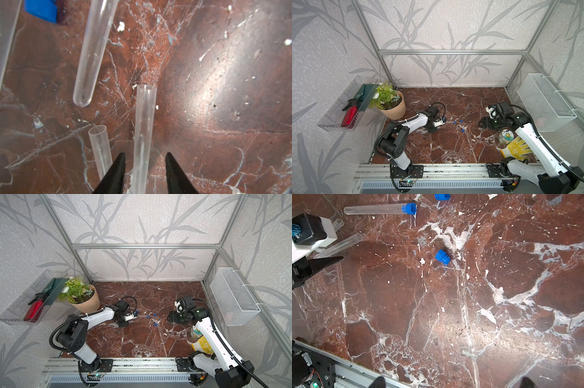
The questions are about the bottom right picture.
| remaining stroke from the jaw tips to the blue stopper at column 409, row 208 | 25 centimetres. |
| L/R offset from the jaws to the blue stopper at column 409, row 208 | 7 centimetres left. |
